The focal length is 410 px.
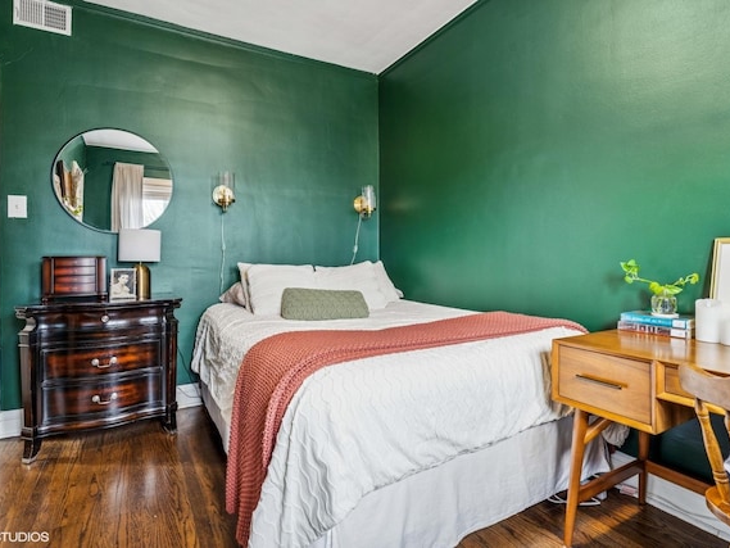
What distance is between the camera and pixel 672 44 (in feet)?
5.89

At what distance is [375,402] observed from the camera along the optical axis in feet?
4.05

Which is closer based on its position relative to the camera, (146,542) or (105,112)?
(146,542)

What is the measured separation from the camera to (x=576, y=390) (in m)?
1.48

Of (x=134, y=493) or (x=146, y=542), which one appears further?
(x=134, y=493)

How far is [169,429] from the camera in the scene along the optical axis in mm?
2461

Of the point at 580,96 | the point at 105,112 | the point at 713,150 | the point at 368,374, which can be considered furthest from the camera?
the point at 105,112

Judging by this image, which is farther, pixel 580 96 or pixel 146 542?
pixel 580 96

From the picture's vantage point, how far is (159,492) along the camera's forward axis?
183 cm

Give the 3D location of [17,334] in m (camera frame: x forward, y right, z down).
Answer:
(2.49, -2.14, 0.37)

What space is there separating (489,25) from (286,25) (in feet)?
4.52

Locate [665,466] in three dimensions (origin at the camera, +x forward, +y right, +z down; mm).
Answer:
(1819, 1295, 832)

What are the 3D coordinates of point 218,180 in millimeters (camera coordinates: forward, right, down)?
(3054, -1094, -699)

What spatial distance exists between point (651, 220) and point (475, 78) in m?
1.47

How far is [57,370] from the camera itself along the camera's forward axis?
7.03 feet

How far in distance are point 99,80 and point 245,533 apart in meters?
2.85

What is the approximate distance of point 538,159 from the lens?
239 cm

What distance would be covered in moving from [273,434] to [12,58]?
285cm

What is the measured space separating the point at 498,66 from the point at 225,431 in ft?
8.62

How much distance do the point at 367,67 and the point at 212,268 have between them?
219 centimetres

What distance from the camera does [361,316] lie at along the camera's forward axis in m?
2.45

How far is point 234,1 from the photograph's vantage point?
2.63m

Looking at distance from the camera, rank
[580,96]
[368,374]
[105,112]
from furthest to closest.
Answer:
[105,112], [580,96], [368,374]
